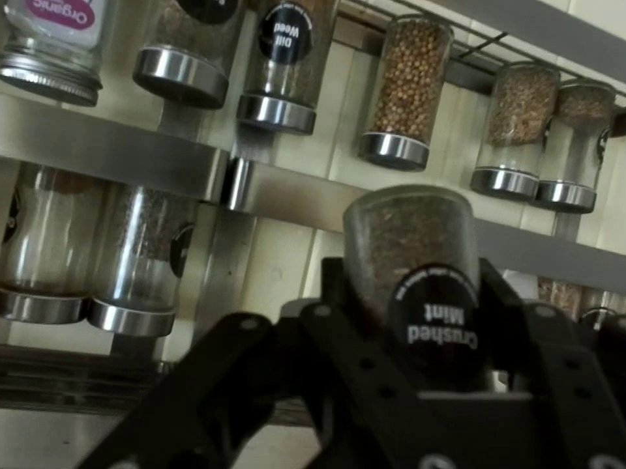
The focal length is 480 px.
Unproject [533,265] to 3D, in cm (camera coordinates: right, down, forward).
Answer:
(12.6, 1.8, 27.4)

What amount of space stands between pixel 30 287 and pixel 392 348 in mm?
182

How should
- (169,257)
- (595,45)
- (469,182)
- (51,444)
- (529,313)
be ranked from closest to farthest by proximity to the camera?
1. (529,313)
2. (51,444)
3. (169,257)
4. (595,45)
5. (469,182)

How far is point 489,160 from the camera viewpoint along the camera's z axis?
32.8 centimetres

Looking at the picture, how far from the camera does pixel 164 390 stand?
0.095 m

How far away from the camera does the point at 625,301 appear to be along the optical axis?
325 mm

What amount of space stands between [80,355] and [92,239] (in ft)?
0.247

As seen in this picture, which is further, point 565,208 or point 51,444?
point 565,208

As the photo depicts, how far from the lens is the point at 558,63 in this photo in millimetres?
317

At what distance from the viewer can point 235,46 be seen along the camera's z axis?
23.9 cm

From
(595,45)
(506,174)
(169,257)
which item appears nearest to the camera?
(169,257)

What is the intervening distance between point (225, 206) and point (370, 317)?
104 millimetres

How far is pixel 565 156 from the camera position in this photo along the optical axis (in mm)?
328

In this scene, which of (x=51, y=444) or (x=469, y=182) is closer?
(x=51, y=444)

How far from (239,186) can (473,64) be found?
21.8cm

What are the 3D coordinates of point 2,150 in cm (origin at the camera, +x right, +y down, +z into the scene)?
(-12.1, -3.3, 18.6)

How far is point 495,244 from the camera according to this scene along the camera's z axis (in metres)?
0.264

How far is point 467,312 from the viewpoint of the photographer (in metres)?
0.134

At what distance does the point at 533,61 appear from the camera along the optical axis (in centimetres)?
31.6

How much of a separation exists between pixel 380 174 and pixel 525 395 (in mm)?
247

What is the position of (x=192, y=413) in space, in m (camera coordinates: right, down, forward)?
(-0.022, 0.033, 0.089)

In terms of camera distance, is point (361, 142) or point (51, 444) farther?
point (361, 142)

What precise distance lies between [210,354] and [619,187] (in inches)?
16.36
